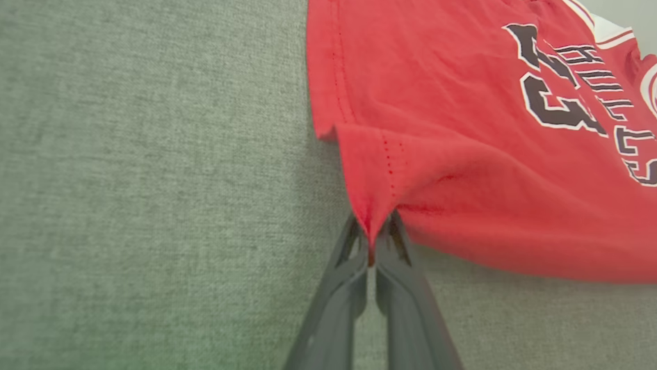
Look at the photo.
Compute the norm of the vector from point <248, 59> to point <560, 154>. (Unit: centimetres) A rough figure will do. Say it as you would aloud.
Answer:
Nineteen centimetres
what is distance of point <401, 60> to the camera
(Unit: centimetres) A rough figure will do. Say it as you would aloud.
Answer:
Nineteen centimetres
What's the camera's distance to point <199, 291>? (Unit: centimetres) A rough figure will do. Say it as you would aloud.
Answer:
Ten centimetres
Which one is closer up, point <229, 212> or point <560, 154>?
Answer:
Point <229, 212>
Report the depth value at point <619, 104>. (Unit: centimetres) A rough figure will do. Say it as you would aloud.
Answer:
Twenty-seven centimetres
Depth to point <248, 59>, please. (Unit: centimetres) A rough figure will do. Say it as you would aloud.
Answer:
Fifteen centimetres
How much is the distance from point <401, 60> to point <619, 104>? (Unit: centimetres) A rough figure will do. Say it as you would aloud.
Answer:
Twenty-three centimetres
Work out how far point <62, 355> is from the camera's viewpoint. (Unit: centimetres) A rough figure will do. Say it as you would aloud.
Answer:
Nine centimetres
